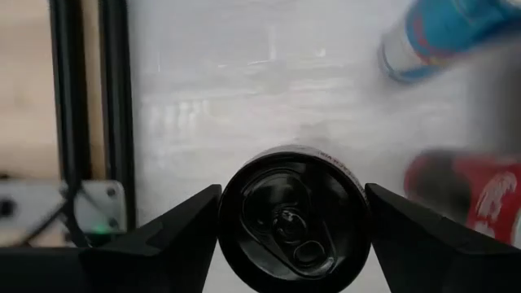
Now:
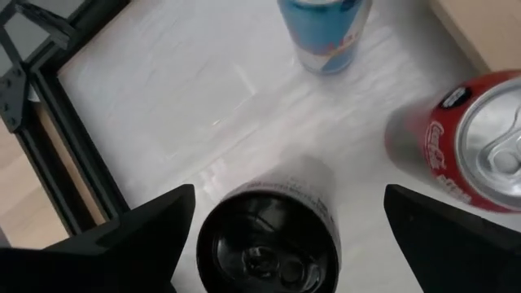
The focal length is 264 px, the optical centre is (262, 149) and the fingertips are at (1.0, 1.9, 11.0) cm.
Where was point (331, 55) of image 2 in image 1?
[426, 63]
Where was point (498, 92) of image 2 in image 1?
out of view
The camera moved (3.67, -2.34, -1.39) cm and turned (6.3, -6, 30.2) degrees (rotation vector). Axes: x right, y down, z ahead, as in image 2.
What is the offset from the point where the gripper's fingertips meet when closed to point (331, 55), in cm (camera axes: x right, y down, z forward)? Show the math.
Match in image 1: (426, 63)
Lens distortion: small
Corrected for the turn = (426, 63) rotated by (-6.3, 6, -30.2) degrees = (396, 11)
Shift in x = 396 − 331 = 65 px
Pixels from centre = 396 − 262 = 134 px
Depth = (focal length × move right − pixels from centre × move ahead) ÷ shift = (264 × 3.67 − 134 × (-1.39)) ÷ 65 = (968.88 − (-186.26)) ÷ 65 = 1155.14 ÷ 65 = 17.8 cm
Right of the camera = (x − centre x) × depth ÷ focal length = (331 − 262) × 17.8 ÷ 264 = 4.7 cm
Down from the camera = (y − centre y) × depth ÷ focal length = (55 − 149) × 17.8 ÷ 264 = -6.3 cm
Offset = (right, down, depth) − fingertips = (4.7, -6.3, 17.8) − (1.0, 1.9, 11.0) = (3.7, -8.2, 6.8) cm
Between the fingers? no
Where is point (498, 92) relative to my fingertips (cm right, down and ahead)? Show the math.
Match in image 1: out of view, so can't triangulate
Depth by eye ≈ 10.5 cm
Right of the camera = (x − centre x) × depth ÷ focal length = (498 − 262) × 10.5 ÷ 264 = 9.4 cm
Down from the camera = (y − centre y) × depth ÷ focal length = (92 − 149) × 10.5 ÷ 264 = -2.3 cm
Offset = (right, down, depth) − fingertips = (9.4, -2.3, 10.5) − (1.0, 1.9, 11.0) = (8.4, -4.2, -0.5) cm
Between the fingers? no
